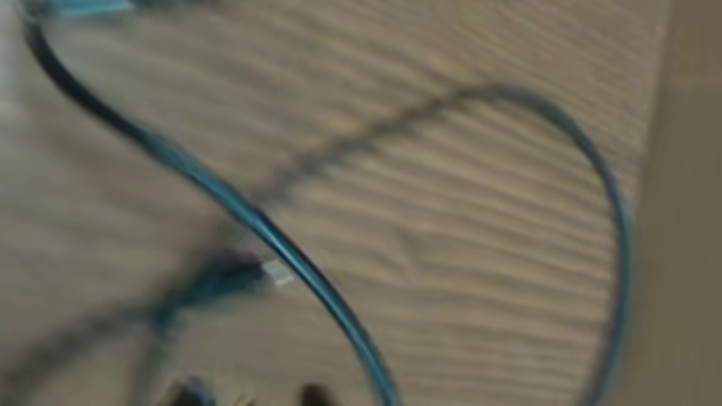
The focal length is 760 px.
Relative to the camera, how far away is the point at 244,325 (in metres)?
0.24

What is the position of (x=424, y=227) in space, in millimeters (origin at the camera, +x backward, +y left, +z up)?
(-277, -21, -8)

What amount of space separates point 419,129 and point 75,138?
0.401 ft

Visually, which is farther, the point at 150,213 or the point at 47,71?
the point at 150,213

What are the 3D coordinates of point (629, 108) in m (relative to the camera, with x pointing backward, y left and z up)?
(-0.341, -0.114, 0.042)

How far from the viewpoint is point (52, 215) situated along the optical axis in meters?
0.20

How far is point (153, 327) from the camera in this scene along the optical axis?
219 millimetres

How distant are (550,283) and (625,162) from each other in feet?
0.22

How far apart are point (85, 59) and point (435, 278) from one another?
147 mm

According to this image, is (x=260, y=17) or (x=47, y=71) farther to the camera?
(x=260, y=17)

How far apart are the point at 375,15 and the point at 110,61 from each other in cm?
9.5

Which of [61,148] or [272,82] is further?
[272,82]

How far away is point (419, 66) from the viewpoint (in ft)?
0.89

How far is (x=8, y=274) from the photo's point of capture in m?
0.19

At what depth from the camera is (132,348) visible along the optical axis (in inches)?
8.49

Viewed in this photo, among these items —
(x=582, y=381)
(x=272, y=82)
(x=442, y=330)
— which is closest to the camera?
(x=272, y=82)

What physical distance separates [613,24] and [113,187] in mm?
226

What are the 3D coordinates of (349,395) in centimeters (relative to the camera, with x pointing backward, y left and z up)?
(-26.3, 0.5, -6.5)

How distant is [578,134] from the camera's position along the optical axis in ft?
1.05

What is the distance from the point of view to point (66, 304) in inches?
8.01

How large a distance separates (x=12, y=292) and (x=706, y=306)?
0.842ft

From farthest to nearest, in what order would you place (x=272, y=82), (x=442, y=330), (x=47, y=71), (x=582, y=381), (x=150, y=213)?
(x=582, y=381), (x=442, y=330), (x=272, y=82), (x=150, y=213), (x=47, y=71)

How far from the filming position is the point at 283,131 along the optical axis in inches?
9.45
